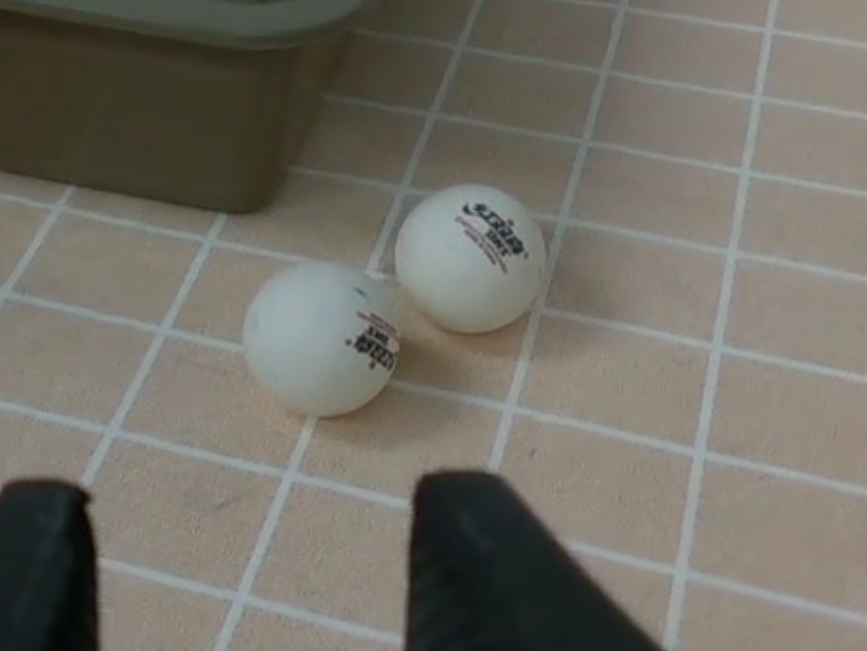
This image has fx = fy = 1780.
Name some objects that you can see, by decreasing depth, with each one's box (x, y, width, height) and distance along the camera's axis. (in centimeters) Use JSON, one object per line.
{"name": "white ball", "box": [395, 185, 150, 149], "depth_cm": 46.5}
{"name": "white ball", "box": [242, 264, 159, 153], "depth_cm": 44.3}

